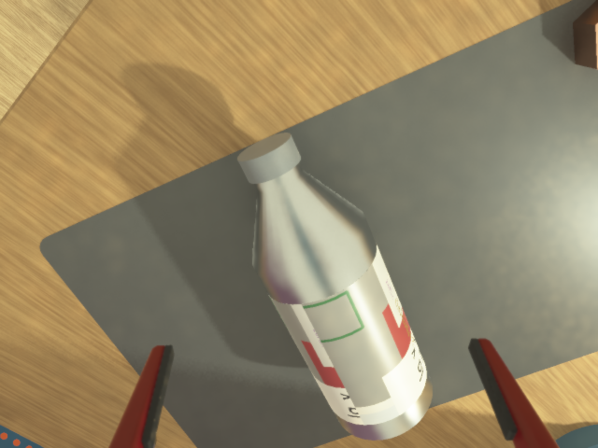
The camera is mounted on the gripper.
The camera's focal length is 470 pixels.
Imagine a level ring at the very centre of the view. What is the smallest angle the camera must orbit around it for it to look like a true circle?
about 26°

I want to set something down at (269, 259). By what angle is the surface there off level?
about 49°

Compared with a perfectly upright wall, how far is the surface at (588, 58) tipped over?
about 0°

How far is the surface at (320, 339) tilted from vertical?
about 68°

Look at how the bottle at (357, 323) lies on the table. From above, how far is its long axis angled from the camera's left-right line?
about 67°

